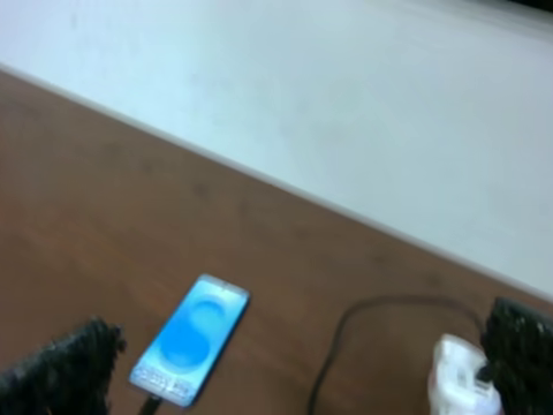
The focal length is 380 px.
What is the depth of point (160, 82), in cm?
71.0
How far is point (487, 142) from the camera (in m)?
0.54
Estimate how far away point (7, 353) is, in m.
0.38
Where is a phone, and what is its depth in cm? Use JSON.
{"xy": [171, 370], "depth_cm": 39.4}
